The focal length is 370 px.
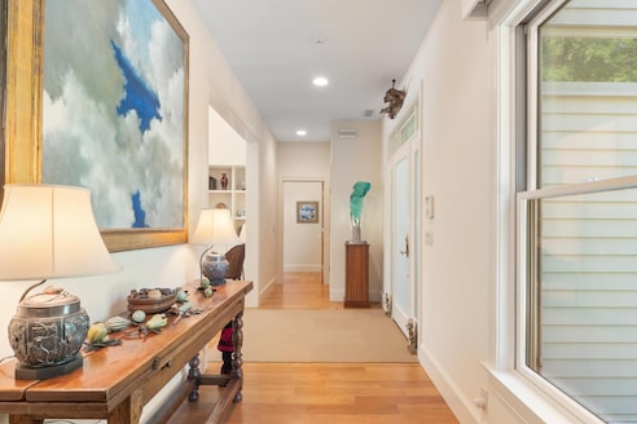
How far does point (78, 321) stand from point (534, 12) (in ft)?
6.87

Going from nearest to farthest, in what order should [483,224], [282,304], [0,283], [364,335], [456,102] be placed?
[0,283], [483,224], [456,102], [364,335], [282,304]

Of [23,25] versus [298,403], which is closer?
[23,25]

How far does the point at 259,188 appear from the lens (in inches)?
206

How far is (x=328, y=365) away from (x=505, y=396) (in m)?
1.68

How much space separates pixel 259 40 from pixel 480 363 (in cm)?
285

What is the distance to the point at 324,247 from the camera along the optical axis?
7465 mm

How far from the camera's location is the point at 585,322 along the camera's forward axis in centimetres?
137

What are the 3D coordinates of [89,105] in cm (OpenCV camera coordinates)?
(-92, -42, 146)

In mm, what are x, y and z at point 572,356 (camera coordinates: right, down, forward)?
(974, 556, 1421)

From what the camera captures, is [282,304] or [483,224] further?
[282,304]

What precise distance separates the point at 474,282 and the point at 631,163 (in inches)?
40.4

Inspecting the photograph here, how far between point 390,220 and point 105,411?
14.2ft

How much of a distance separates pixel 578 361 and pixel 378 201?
4355 mm

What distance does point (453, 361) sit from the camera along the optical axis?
2351mm

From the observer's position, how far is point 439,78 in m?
2.72

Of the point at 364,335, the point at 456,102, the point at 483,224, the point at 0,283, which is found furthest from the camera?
the point at 364,335

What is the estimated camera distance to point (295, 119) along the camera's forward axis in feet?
18.2

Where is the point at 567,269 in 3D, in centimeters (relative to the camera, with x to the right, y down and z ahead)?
(97, 23, 146)

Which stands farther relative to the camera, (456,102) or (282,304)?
(282,304)

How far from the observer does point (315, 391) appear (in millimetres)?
2562

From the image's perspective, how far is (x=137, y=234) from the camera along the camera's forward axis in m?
1.80

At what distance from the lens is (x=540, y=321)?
1.62m
